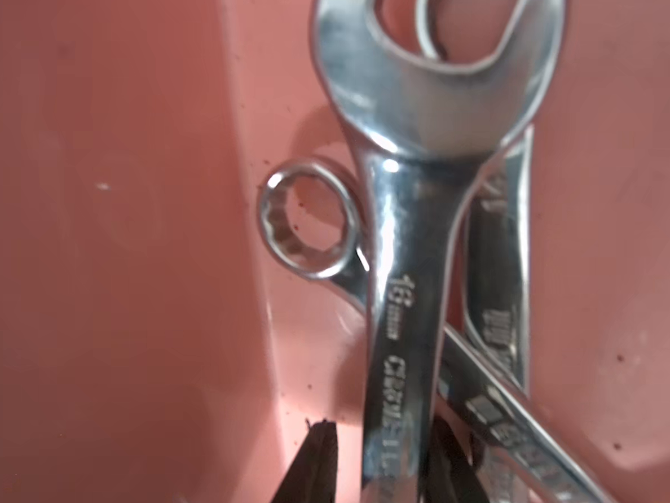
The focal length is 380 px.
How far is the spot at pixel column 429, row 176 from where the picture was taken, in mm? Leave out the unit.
62
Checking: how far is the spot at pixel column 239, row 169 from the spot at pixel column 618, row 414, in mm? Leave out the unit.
96
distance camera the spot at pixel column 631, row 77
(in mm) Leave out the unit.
55
